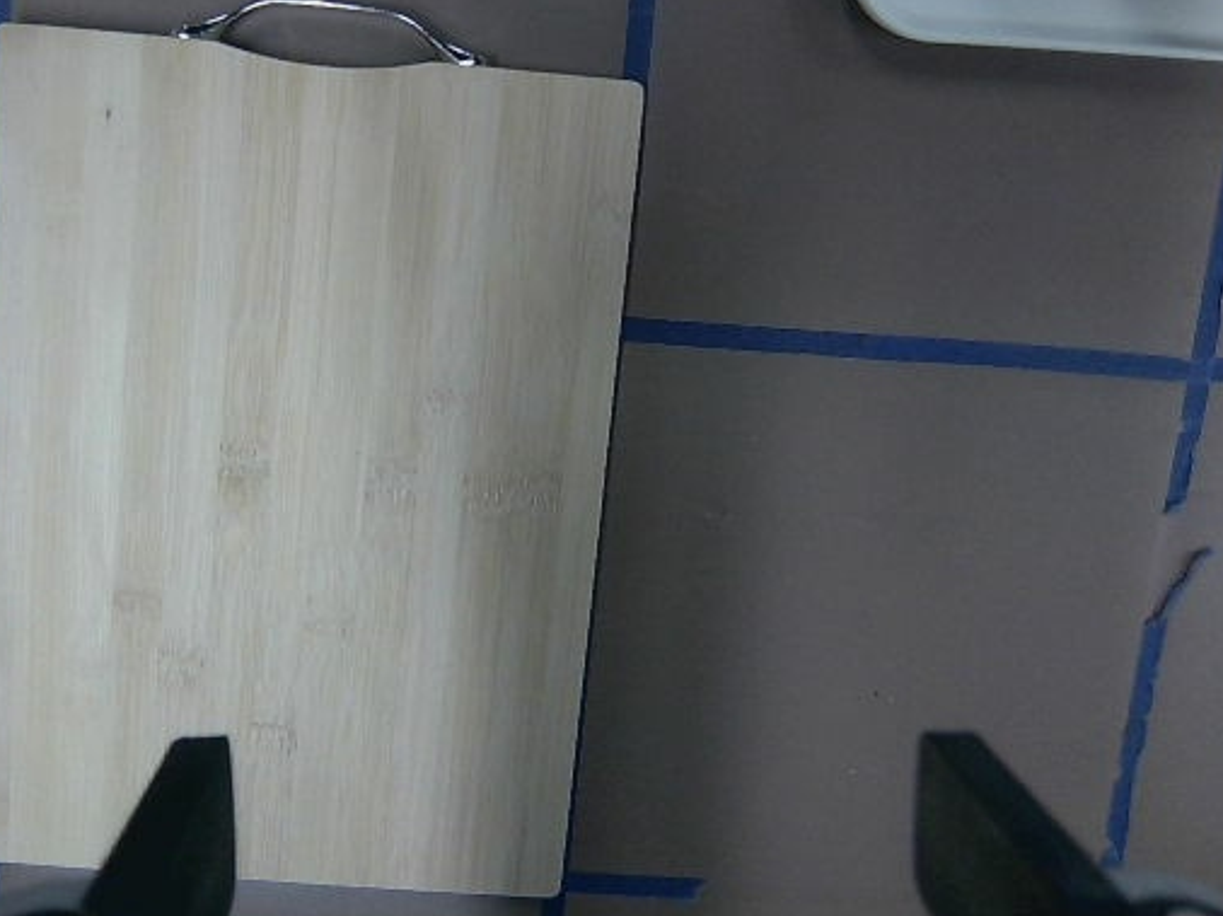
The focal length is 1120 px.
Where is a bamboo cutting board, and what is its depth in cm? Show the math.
Pixel: (308, 303)
Edges: (252, 877), (320, 68)
Apparent size = sqrt((320 - 252)**2 + (877 - 68)**2) = 812 px
True size ~ 32.8 cm
Depth = focal length * true size / apparent size = 1120 * 32.8 / 812 = 45.2 cm
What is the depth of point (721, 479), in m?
0.455
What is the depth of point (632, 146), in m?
0.427
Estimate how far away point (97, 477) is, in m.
0.440
